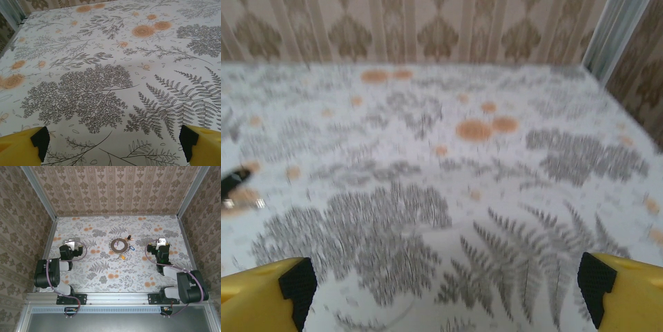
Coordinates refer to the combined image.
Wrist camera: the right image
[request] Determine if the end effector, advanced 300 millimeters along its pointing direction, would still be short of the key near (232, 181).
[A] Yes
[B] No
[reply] [B] No
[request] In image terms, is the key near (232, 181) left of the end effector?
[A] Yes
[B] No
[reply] [A] Yes
